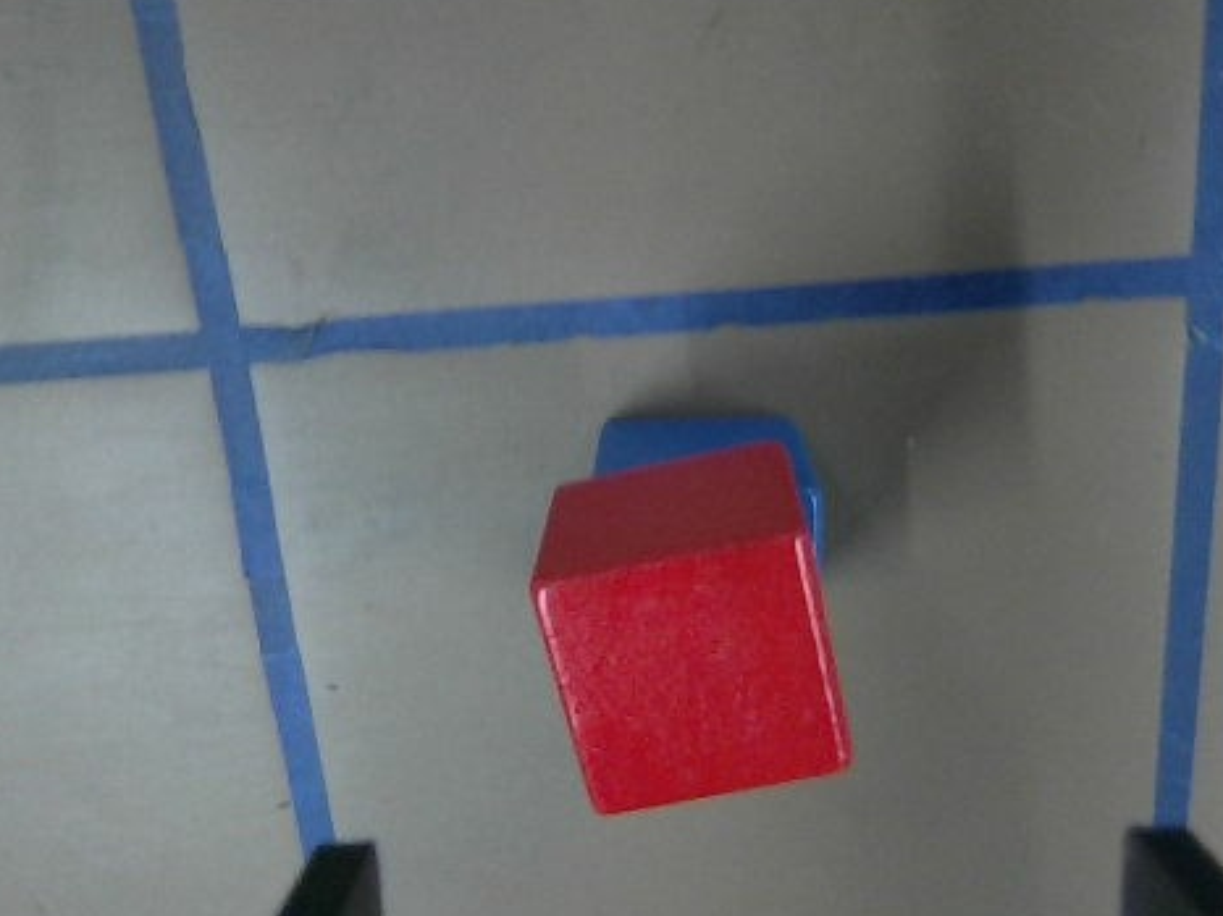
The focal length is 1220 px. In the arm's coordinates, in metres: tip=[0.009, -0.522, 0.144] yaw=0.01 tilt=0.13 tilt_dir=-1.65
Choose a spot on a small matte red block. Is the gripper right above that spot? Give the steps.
Small matte red block: at (675, 581)
Going straight down, the gripper lands at: (724, 671)
Error right in the picture ≈ -0.009 m
Error up in the picture ≈ 0.017 m
Picture right, in the arm's axes = (cos(yaw), sin(yaw)) = (cos(0.01), sin(0.01)) = (1.000, 0.010)
Picture up, in the arm's axes = (-sin(yaw), cos(yaw)) = (-0.010, 1.000)
Move = error right × picture right + error up × picture up = -0.009 × (1.000, 0.010) + 0.017 × (-0.010, 1.000) = (-0.009, 0.017) m
Target = tip + move = (0.009, -0.522) + (-0.009, 0.017) = (0.000, -0.505) m
Distance to move = √((-0.009)² + 0.017²) = 0.019 m
Lined up (within 0.02 m)? 0.019 < 0.02, so yes
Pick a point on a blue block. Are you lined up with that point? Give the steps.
Blue block: at (633, 442)
Going straight down, the gripper lands at: (724, 671)
Error right in the picture ≈ -0.018 m
Error up in the picture ≈ 0.021 m
Picture right, in the arm's axes = (cos(yaw), sin(yaw)) = (cos(0.01), sin(0.01)) = (1.000, 0.010)
Picture up, in the arm's axes = (-sin(yaw), cos(yaw)) = (-0.010, 1.000)
Move = error right × picture right + error up × picture up = -0.018 × (1.000, 0.010) + 0.021 × (-0.010, 1.000) = (-0.018, 0.021) m
Target = tip + move = (0.009, -0.522) + (-0.018, 0.021) = (-0.009, -0.501) m
Distance to move = √((-0.018)² + 0.021²) = 0.028 m
Lined up (within 0.02 m)? 0.028 ≥ 0.02, so no
